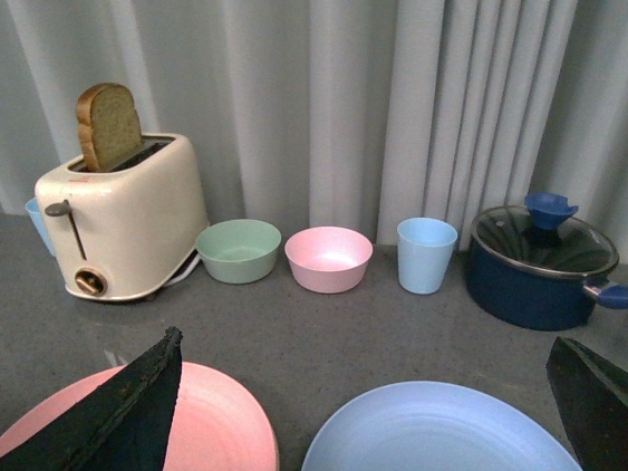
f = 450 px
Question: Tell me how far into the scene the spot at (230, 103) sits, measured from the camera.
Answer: The spot at (230, 103) has a depth from the camera of 63.2 cm.

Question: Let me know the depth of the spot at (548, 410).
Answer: The depth of the spot at (548, 410) is 41.5 cm.

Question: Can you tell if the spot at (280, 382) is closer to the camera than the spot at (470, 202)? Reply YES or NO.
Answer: YES

